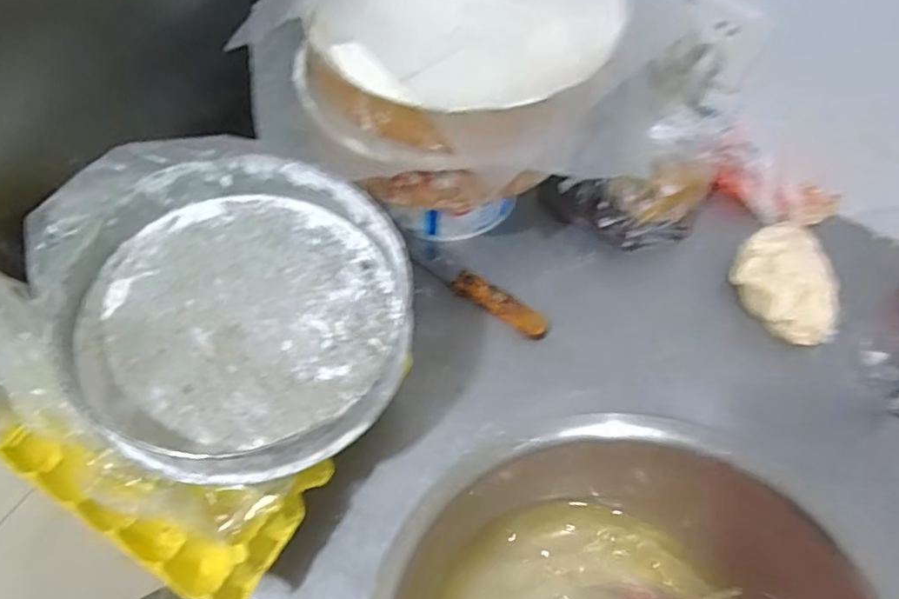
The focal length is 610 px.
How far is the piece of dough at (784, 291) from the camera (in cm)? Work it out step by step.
Opposite edges: (788, 221), (788, 343)
Real size ~ 14.0 cm
Size in the image = 343 - 221 = 122 px
Distance from the camera = focal length * real size / size in the image = 610 * 14.0 / 122 = 70.0 cm
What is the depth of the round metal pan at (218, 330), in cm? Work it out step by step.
Opposite edges: (27, 281), (413, 281)
Real size ~ 34.9 cm
Size in the image = 413 - 27 = 386 px
Distance from the camera = focal length * real size / size in the image = 610 * 34.9 / 386 = 55.2 cm
